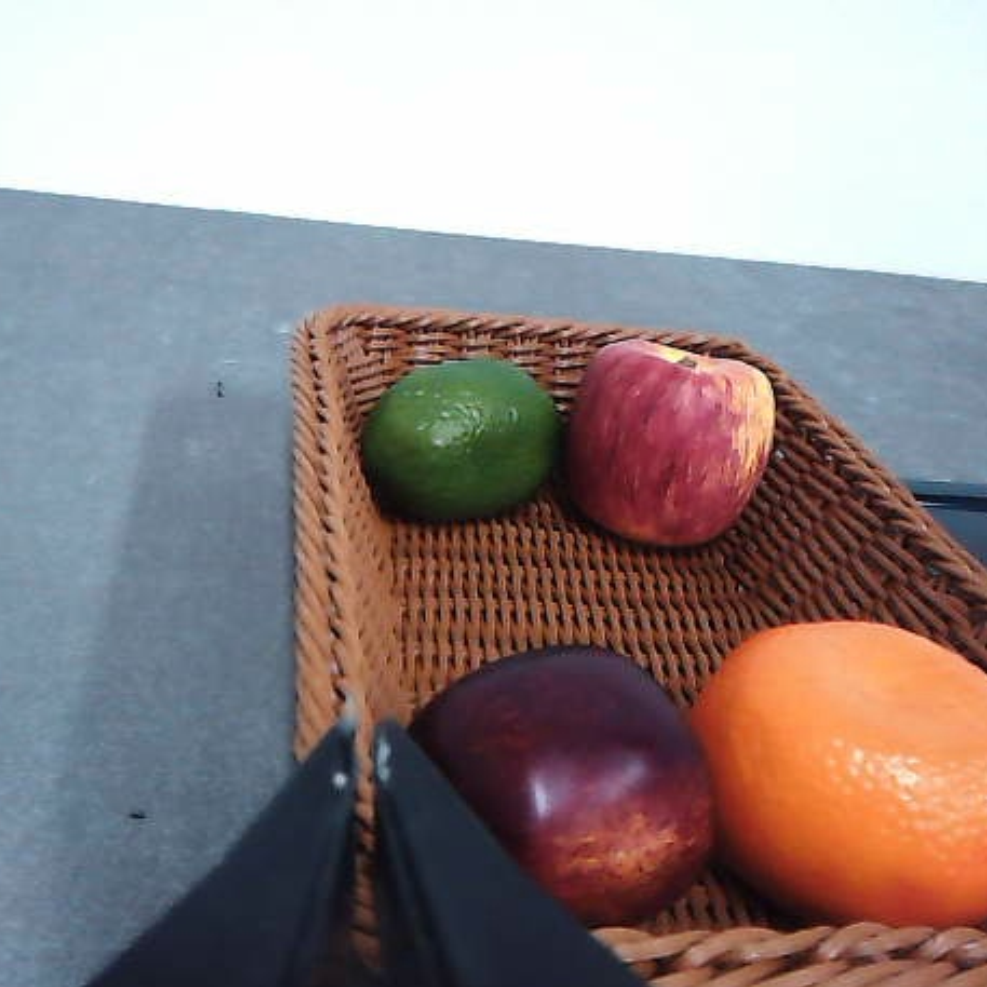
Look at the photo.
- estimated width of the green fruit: 71 mm
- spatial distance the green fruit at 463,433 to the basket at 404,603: 62 mm
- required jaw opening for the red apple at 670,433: 68 mm
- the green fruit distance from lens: 335 mm
